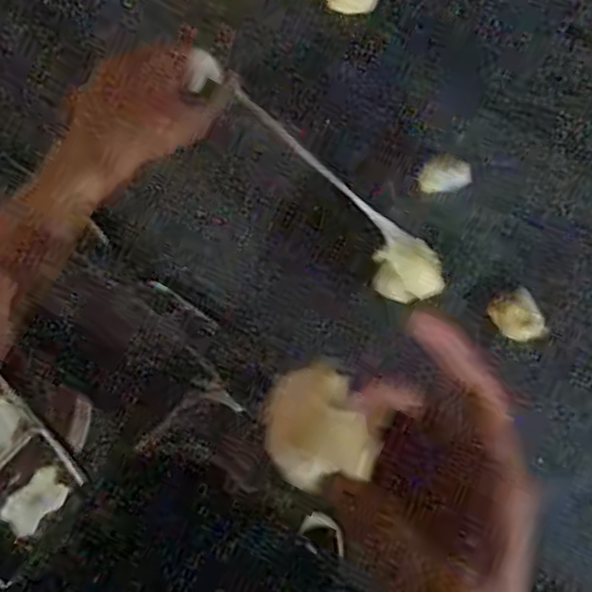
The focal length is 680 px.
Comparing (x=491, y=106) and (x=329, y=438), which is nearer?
(x=329, y=438)

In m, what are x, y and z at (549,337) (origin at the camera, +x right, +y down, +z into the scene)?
(0.210, 0.034, 0.574)

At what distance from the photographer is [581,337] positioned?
0.562m

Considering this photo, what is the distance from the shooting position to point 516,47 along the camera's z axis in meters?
0.643

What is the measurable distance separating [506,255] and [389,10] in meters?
0.268

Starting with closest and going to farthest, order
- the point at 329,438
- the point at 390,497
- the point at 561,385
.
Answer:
the point at 329,438
the point at 390,497
the point at 561,385

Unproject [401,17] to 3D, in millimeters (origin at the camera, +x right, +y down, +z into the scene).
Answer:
(104, -273, 650)

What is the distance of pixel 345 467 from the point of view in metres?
0.292

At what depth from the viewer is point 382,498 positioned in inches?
13.52

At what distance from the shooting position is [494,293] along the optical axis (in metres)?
0.595

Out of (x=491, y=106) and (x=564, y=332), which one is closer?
(x=564, y=332)

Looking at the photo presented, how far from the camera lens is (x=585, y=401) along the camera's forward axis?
0.549m

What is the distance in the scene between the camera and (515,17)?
0.652 m

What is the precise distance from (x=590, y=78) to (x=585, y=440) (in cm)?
33.2

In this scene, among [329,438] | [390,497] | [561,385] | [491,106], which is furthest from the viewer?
[491,106]

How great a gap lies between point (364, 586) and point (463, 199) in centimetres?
37.3

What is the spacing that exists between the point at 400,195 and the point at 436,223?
0.133 ft

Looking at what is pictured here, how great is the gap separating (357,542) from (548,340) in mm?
305

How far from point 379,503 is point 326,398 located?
83mm

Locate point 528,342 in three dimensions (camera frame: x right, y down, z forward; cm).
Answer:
(19.5, 3.8, 58.0)

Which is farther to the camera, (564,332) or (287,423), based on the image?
(564,332)

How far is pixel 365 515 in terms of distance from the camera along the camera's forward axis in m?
0.343

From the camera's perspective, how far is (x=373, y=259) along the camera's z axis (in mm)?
571
